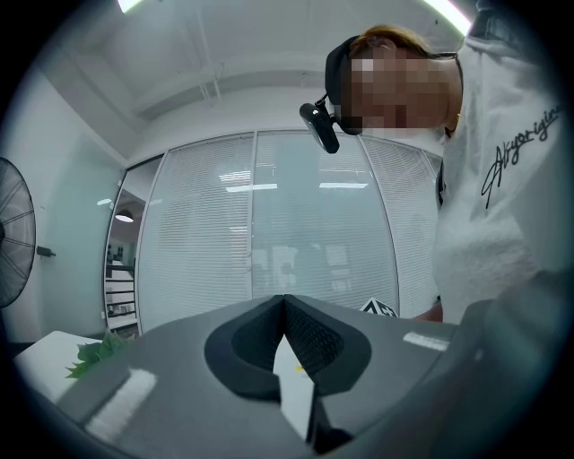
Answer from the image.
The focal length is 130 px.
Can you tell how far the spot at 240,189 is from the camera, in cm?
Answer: 101.8 cm
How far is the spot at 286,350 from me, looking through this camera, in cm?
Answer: 67.8 cm
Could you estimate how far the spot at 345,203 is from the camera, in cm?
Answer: 99.3 cm
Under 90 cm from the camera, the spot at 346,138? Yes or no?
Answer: no
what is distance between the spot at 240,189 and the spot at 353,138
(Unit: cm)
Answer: 128.3 cm
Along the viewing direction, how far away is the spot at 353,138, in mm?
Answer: 1209 mm
